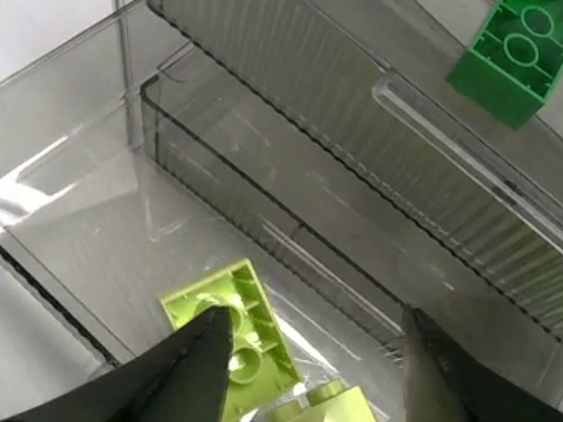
The camera depth at pixel (45, 121) is 234 millimeters.
Along the camera's viewing axis, pixel (421, 155) is 171 millimeters out.
As for pixel (429, 345) and pixel (382, 192), the farther away is pixel (382, 192).
The depth of pixel (314, 107) is 189 millimeters.
